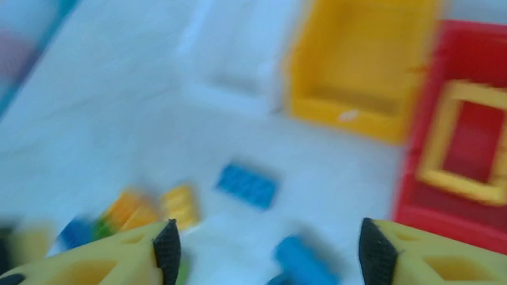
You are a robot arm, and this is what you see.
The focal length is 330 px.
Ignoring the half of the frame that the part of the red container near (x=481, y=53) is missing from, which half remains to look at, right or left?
right
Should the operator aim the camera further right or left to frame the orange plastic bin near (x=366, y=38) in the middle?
right
